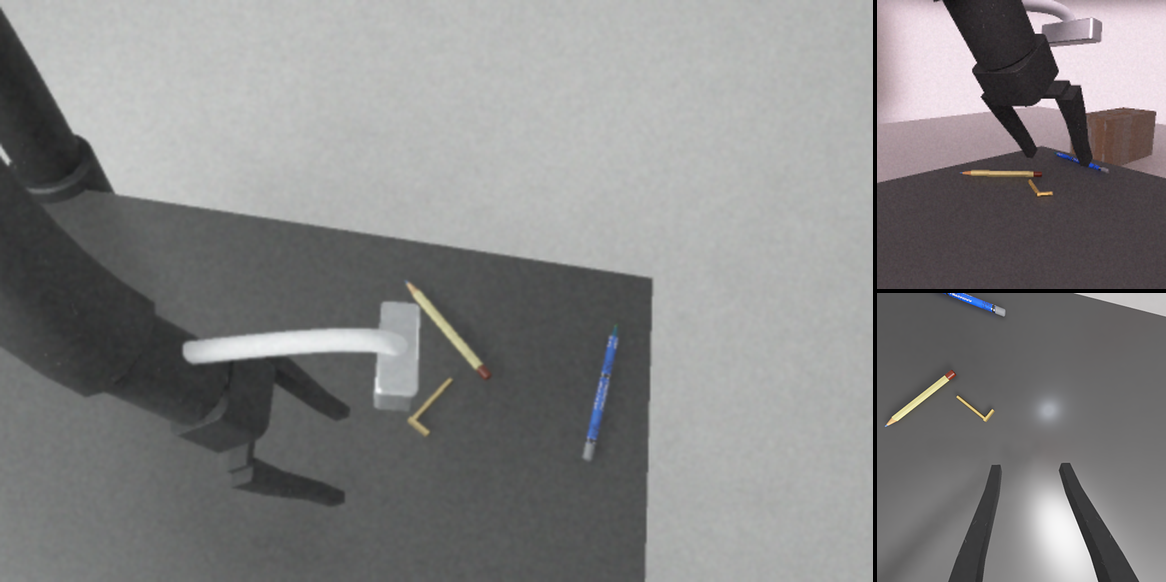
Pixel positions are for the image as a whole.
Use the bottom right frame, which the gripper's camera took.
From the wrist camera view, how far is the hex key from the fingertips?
I estimate 12.8 cm.
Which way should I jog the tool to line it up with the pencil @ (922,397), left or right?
I'm going with left.
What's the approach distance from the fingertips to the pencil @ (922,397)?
10.6 cm forward.
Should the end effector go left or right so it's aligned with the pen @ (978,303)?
Easy: left.
